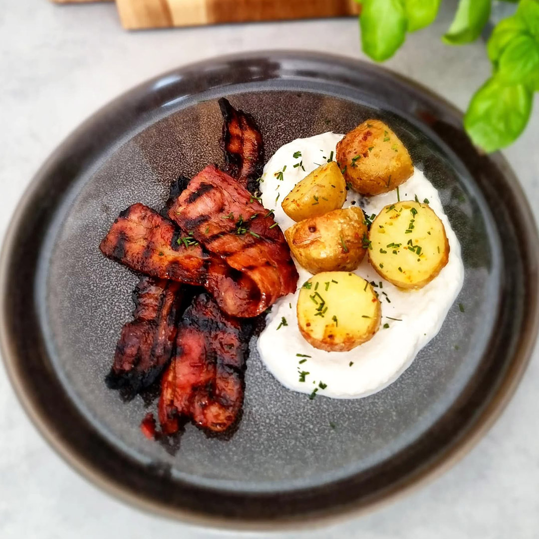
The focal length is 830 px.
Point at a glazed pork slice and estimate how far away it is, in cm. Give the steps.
Pixel: (179, 260)
Opposite edges: (113, 224), (266, 307)
Apparent span = sqrt((266 - 113)**2 + (307 - 224)**2) = 174 px
Actual span ~ 9.1 cm
Depth = focal length * actual span / apparent span = 830 * 9.1 / 174 = 43.4 cm
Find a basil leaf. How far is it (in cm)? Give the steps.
Pixel: (497, 114)
Opposite edges: (474, 143), (522, 84)
Apparent span = sqrt((522 - 474)**2 + (143 - 84)**2) = 76 px
Actual span ~ 3.4 cm
Depth = focal length * actual span / apparent span = 830 * 3.4 / 76 = 37.1 cm
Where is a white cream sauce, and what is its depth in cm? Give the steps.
Pixel: (395, 301)
Opposite edges: (330, 133), (367, 393)
Apparent span = sqrt((367 - 330)**2 + (393 - 133)**2) = 263 px
Actual span ~ 13.2 cm
Depth = focal length * actual span / apparent span = 830 * 13.2 / 263 = 41.7 cm
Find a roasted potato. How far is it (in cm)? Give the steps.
Pixel: (408, 244)
Opposite edges: (400, 202), (416, 288)
Apparent span = sqrt((416 - 400)**2 + (288 - 202)**2) = 87 px
Actual span ~ 4.3 cm
Depth = focal length * actual span / apparent span = 830 * 4.3 / 87 = 41.0 cm
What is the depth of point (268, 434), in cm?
40.5
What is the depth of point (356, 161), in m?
0.43
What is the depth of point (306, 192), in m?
0.42
